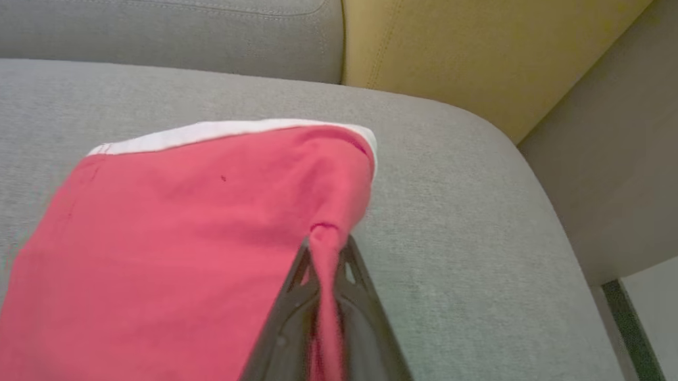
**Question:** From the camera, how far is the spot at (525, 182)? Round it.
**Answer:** Looks like 12 inches.

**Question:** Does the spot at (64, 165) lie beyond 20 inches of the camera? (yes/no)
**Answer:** No

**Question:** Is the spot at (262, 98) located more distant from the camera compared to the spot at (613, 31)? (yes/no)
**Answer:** No

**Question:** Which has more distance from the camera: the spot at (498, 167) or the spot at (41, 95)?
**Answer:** The spot at (498, 167) is further.

